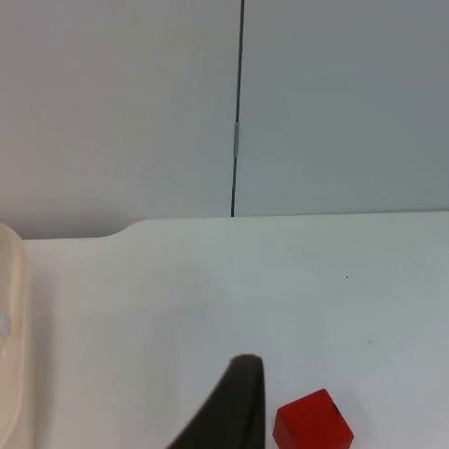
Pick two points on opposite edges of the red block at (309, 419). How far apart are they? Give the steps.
True span ≈ 6.0 cm
Endpoints: (275, 419), (344, 419)
Apparent span = 344 - 275 = 69 px
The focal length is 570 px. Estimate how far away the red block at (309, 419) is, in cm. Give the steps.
Depth = focal length · true span / apparent span = 570 · 6.0 / 69 = 49.6 cm
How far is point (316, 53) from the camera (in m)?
0.588
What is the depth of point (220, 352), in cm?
59.0
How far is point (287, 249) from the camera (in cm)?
71.2
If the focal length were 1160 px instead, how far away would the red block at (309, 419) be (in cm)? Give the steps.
Depth = focal length · true span / apparent span = 1160 · 6.0 / 69 = 100.9 cm
